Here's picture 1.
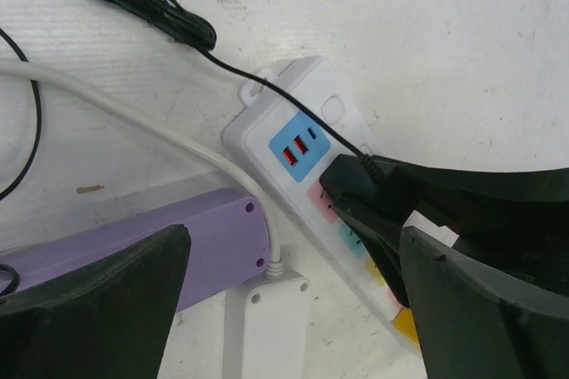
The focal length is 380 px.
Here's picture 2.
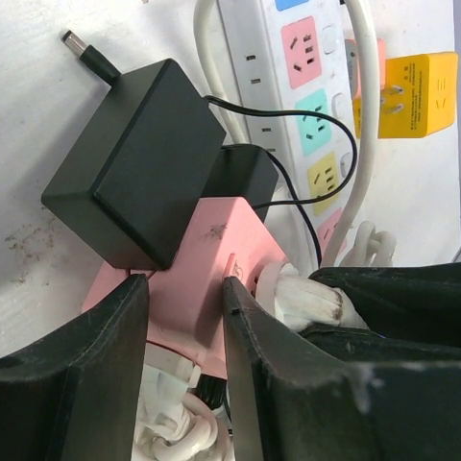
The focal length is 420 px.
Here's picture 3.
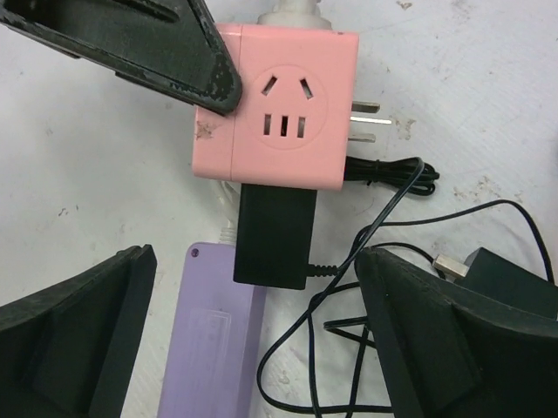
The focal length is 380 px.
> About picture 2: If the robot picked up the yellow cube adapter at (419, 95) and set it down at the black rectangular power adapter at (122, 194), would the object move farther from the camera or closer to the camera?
closer
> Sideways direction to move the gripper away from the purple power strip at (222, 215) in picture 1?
right
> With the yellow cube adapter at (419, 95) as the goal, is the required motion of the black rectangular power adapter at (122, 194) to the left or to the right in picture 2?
right
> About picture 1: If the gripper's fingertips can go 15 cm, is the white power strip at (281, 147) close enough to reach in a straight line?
yep
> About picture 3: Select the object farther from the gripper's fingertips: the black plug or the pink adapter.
the black plug
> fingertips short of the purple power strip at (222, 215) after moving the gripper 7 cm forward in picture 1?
nope
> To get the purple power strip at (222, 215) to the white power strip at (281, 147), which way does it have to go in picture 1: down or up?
up
